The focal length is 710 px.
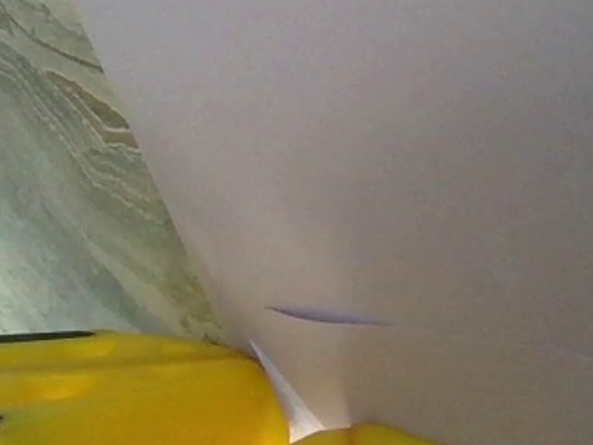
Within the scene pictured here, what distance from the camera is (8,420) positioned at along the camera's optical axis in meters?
0.082

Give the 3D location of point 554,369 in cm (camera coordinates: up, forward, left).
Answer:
(-1.3, 6.3, -2.4)

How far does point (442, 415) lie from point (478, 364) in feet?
0.036

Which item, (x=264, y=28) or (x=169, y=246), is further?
(x=169, y=246)

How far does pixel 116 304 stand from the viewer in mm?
135

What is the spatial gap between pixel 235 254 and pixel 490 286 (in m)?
0.041

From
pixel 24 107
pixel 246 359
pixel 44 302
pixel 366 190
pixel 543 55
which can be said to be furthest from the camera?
pixel 44 302

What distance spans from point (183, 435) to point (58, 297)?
7.6cm

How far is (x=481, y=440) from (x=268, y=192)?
0.121ft

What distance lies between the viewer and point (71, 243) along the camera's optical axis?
138 millimetres

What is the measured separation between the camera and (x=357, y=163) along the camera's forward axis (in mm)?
71

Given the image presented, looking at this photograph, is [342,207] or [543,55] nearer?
[543,55]

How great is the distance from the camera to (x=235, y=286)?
0.100 m

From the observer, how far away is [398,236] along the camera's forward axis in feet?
0.233

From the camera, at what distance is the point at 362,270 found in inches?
3.05

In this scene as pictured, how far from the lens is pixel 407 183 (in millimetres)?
67

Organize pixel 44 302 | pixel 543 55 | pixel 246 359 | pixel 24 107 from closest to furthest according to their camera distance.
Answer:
1. pixel 543 55
2. pixel 246 359
3. pixel 24 107
4. pixel 44 302

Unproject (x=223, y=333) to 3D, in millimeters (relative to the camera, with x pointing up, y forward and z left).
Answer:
(-17, 110, 11)

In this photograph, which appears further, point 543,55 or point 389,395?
point 389,395

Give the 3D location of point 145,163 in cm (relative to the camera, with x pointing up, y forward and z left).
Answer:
(0.9, 10.3, 2.2)

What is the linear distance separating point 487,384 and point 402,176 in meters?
0.023

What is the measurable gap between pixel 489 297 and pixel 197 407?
0.045 m

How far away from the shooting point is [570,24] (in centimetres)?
4.9
